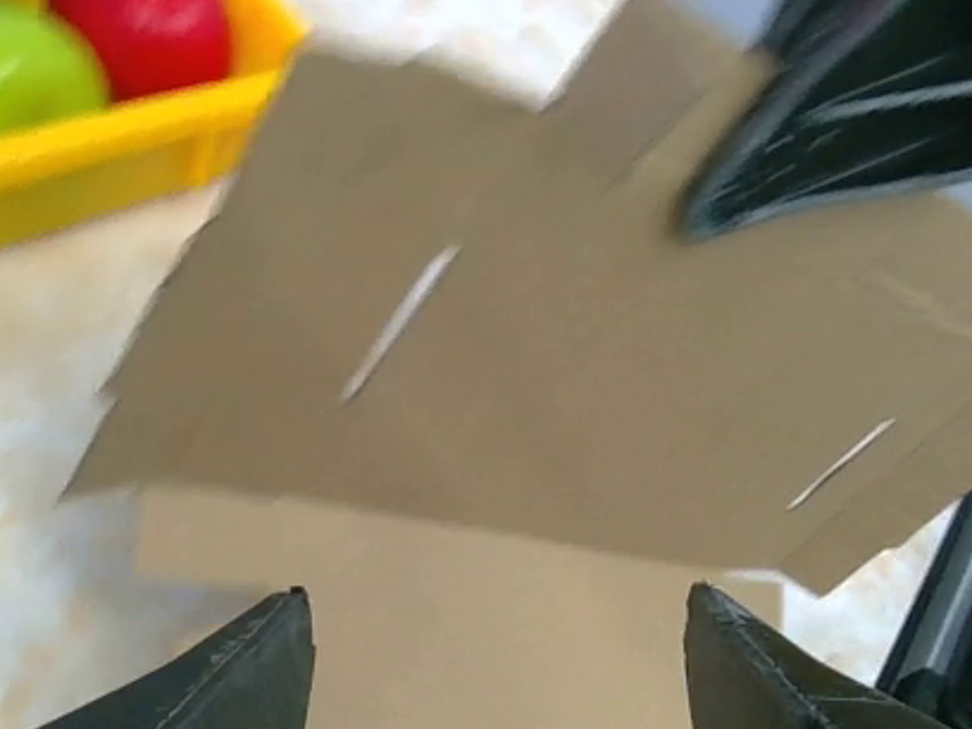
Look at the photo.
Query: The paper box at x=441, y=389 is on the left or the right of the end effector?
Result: Left.
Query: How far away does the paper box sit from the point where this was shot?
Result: 240 millimetres.
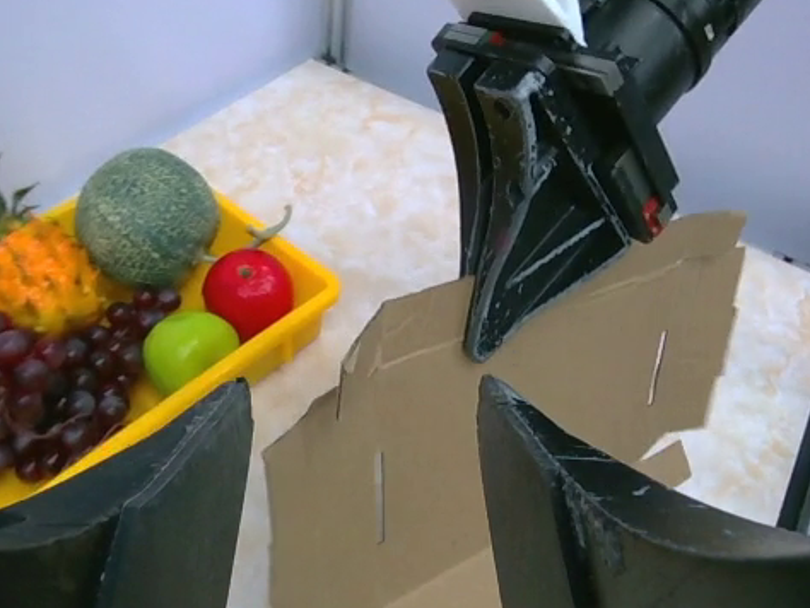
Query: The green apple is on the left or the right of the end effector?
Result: Left.
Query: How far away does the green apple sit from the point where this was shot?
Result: 491 millimetres.
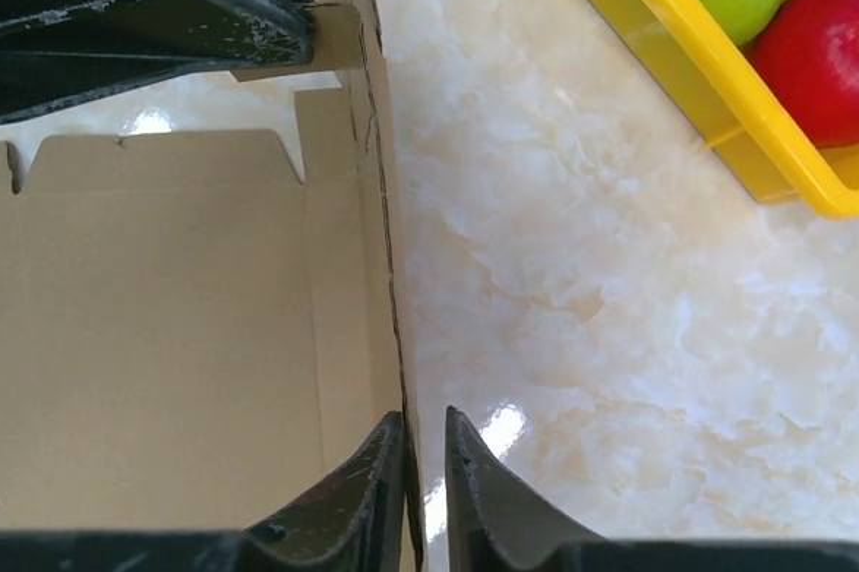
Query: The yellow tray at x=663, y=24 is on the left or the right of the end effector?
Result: Right.
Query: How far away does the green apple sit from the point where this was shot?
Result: 242 millimetres.
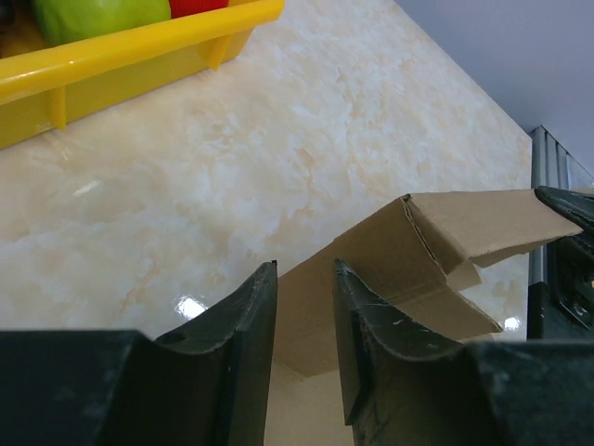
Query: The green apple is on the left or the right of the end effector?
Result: Left.
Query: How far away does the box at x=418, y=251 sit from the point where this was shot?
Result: 124 millimetres.
